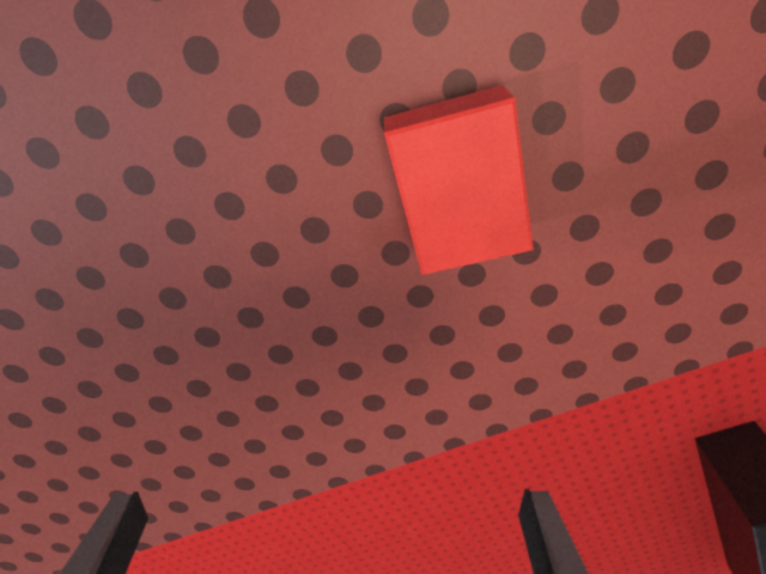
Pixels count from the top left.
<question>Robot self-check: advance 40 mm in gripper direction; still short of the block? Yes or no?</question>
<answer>yes</answer>
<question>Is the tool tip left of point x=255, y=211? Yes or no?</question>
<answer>no</answer>
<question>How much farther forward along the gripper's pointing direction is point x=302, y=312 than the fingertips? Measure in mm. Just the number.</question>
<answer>103</answer>
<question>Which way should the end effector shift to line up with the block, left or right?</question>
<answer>right</answer>
